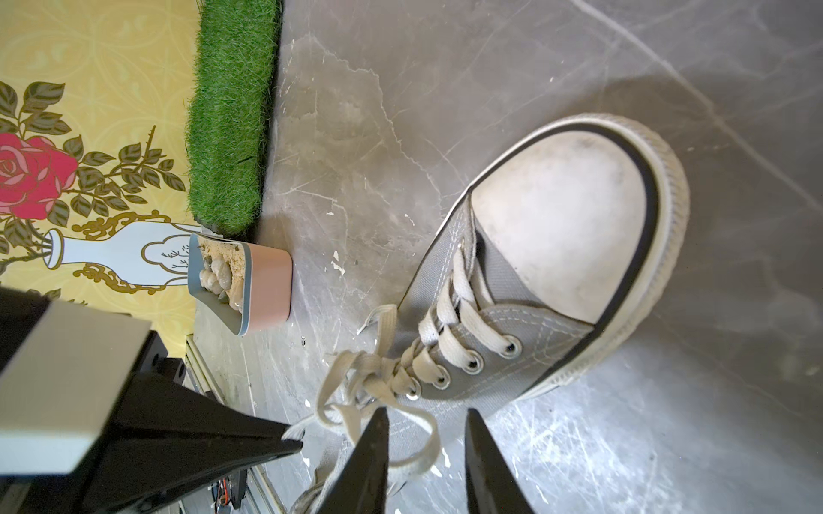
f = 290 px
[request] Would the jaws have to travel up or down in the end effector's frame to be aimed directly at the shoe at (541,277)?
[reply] up
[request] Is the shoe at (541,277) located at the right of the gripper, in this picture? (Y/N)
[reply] Y
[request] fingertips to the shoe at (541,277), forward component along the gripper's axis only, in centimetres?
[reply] 3 cm
